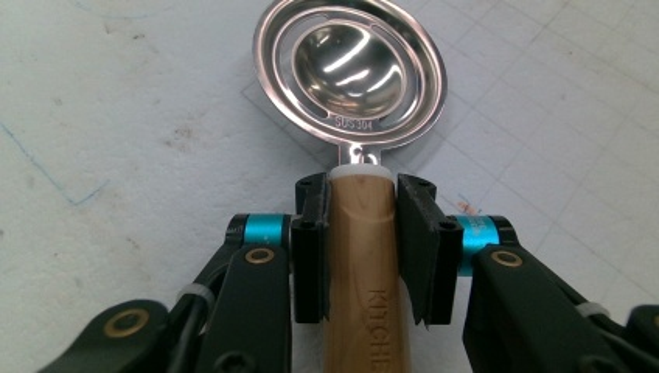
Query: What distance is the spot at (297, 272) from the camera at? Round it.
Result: 7cm
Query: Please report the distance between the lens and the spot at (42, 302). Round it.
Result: 10cm
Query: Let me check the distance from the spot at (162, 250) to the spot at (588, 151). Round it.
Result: 16cm
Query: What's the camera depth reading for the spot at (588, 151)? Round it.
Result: 13cm
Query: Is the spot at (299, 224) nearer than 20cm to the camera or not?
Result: yes
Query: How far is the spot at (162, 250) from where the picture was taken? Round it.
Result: 11cm
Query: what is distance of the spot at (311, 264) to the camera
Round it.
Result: 7cm
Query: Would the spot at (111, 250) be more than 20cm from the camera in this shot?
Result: no
